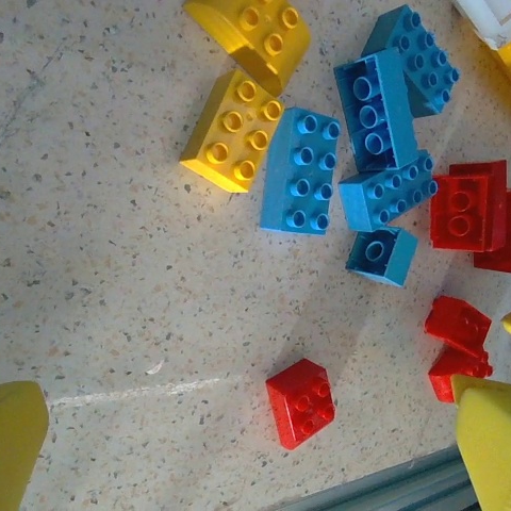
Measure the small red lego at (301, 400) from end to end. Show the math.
True span ~ 4.0 cm
Opposite edges: (292, 366), (311, 436)
Span in the image = sqrt((311 - 292)**2 + (436 - 366)**2) = 73 px
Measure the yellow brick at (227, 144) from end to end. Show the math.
True span ~ 4.9 cm
Opposite edges: (211, 181), (256, 84)
Span in the image = sqrt((256 - 211)**2 + (181 - 84)**2) = 107 px
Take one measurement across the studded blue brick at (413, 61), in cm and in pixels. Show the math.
True span ~ 6.8 cm
Opposite edges: (378, 20), (447, 101)
Span in the image = sqrt((447 - 378)**2 + (101 - 20)**2) = 106 px
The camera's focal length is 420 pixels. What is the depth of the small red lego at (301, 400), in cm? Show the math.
Depth = focal length * true span / span in the image = 420 * 4.0 / 73 = 23.0 cm
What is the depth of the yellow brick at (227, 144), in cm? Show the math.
Depth = focal length * true span / span in the image = 420 * 4.9 / 107 = 19.2 cm
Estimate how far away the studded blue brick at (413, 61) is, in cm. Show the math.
Depth = focal length * true span / span in the image = 420 * 6.8 / 106 = 26.9 cm
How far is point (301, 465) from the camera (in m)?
0.269
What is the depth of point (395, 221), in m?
0.286
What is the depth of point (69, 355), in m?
0.185
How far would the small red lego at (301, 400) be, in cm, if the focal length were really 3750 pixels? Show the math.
Depth = focal length * true span / span in the image = 3750 * 4.0 / 73 = 205.5 cm
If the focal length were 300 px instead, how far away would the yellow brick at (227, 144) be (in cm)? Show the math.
Depth = focal length * true span / span in the image = 300 * 4.9 / 107 = 13.7 cm
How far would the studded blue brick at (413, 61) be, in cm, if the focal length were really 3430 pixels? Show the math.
Depth = focal length * true span / span in the image = 3430 * 6.8 / 106 = 220.0 cm
